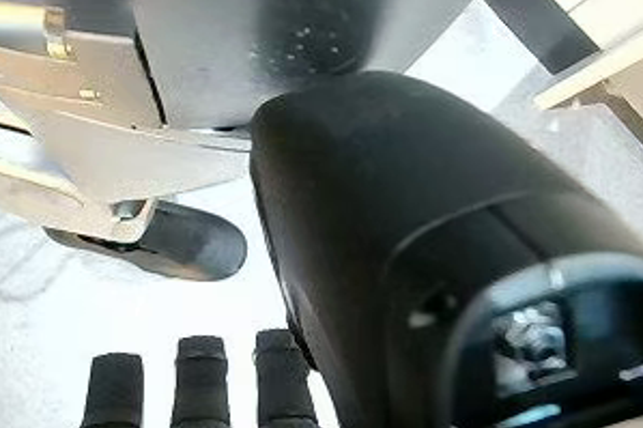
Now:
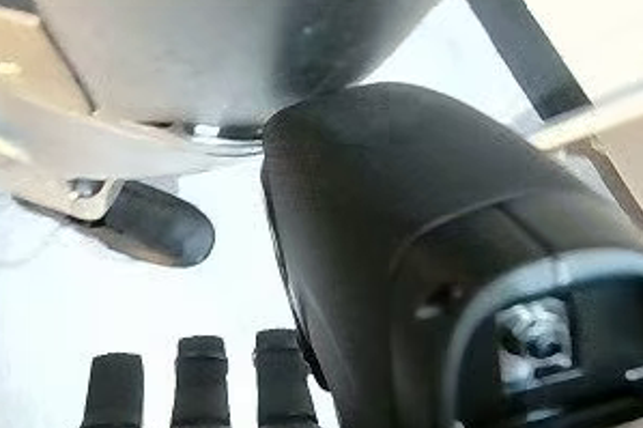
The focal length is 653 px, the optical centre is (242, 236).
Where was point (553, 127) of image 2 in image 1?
[564, 81]
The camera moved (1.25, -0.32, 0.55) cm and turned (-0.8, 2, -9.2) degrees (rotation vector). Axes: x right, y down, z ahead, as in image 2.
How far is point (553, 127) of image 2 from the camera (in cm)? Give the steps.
Match in image 1: (564, 81)
Lens distortion: small
Without the rotation = (564, 81) rotated by (0.8, -2, 9.2) degrees = (558, 125)
Parallax in x = 558 - 553 = 5 px, too small to triangulate
Estimated depth: about 79.2 cm
